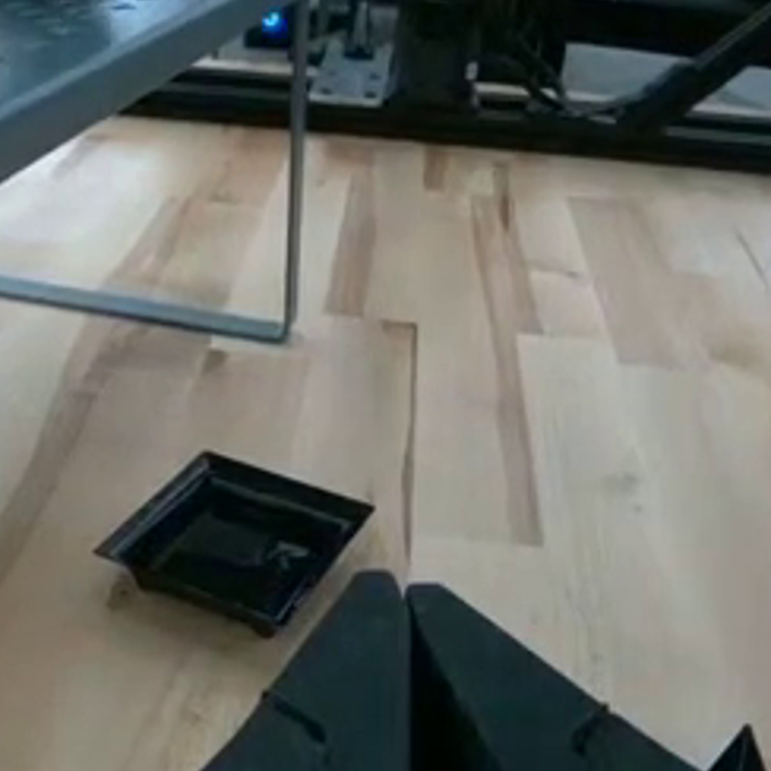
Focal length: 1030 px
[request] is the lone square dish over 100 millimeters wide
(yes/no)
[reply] No.
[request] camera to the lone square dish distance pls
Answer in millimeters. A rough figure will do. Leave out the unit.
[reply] 321
